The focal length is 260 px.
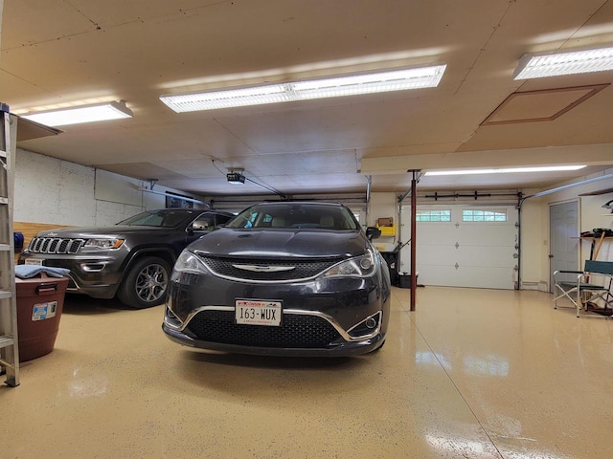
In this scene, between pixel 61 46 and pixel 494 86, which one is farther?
pixel 494 86

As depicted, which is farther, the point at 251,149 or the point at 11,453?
the point at 251,149

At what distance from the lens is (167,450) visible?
113 centimetres

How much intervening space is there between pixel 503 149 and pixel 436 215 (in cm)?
314

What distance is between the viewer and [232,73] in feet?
7.52

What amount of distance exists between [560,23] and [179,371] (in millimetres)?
3368

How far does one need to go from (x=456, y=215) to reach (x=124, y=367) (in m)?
7.44

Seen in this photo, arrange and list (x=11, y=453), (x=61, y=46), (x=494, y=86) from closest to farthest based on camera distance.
(x=11, y=453) < (x=61, y=46) < (x=494, y=86)

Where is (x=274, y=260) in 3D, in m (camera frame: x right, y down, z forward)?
(-0.20, 0.19, 1.61)

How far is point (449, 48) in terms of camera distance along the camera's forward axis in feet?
6.28

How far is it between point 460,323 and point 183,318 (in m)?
3.16

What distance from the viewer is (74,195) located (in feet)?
17.1

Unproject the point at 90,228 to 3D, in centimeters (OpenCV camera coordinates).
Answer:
(-269, -2, 329)

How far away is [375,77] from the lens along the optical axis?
2.27 metres

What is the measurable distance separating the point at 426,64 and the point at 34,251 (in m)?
4.56

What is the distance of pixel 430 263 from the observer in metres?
7.03

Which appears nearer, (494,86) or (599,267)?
(494,86)

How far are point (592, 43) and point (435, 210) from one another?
5561mm

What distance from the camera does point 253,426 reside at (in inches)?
50.8

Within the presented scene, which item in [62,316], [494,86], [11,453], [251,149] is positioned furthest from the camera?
[251,149]

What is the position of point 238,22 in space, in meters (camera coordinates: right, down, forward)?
(-0.44, -1.35, 1.73)

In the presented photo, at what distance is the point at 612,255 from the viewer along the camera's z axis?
15.1 feet

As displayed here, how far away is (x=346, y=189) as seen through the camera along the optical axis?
7.40m
